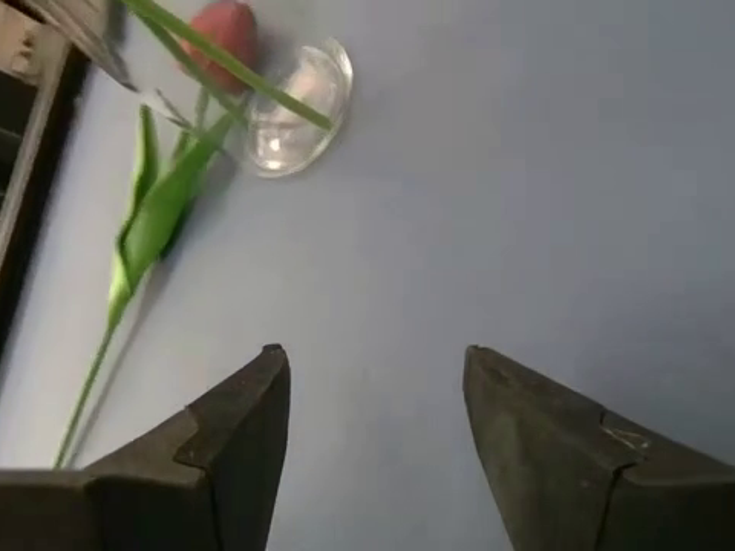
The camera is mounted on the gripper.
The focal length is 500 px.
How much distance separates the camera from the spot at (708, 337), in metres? 0.103 meters
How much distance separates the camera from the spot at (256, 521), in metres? 0.078 meters
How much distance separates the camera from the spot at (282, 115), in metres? 0.196 meters
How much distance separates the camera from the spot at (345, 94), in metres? 0.179 meters
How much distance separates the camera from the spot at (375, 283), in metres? 0.152 meters
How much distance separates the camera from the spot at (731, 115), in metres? 0.111 meters
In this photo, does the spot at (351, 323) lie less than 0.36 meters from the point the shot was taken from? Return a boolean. true
